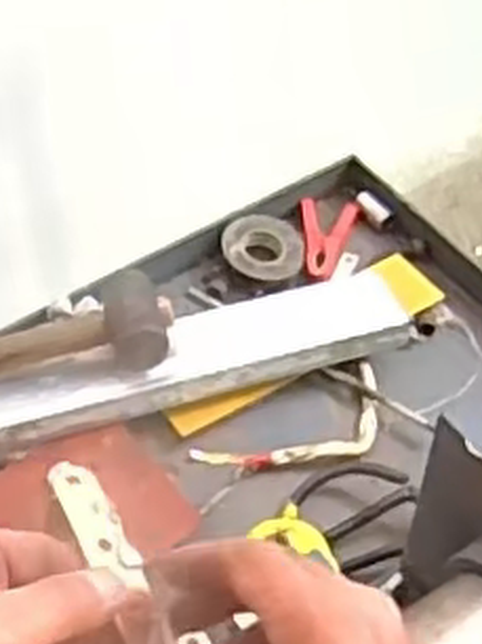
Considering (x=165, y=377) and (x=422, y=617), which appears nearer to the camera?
(x=422, y=617)

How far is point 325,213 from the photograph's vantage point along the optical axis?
112.5 centimetres

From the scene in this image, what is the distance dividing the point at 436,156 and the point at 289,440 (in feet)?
3.558

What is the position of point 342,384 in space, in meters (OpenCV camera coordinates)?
(0.086, 0.053, 1.000)

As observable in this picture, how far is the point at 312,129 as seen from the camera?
1.812m

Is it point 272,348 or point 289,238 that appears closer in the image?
point 272,348

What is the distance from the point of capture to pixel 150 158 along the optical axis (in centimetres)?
166.4

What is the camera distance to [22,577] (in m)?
0.457

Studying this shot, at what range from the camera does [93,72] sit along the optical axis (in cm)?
157.7

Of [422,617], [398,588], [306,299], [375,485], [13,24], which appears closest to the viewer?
[422,617]

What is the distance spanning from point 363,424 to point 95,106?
772 millimetres

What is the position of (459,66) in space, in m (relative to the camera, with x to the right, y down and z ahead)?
(0.355, -0.415, 1.916)

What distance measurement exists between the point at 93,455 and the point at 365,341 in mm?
245

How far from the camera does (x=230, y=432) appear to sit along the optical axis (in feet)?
3.188

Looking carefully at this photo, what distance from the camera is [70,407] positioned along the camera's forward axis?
939mm

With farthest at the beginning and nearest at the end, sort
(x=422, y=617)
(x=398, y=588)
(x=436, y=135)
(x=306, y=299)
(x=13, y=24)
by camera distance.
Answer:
(x=436, y=135)
(x=13, y=24)
(x=306, y=299)
(x=398, y=588)
(x=422, y=617)

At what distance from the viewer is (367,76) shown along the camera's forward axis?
6.004ft

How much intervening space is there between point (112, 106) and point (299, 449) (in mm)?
786

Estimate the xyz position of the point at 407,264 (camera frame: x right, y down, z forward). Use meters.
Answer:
(0.153, -0.053, 1.082)

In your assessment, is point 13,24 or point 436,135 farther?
point 436,135

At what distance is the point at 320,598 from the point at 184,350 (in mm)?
602

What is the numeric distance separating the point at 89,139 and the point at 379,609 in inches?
49.51

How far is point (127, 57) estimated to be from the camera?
1609 mm
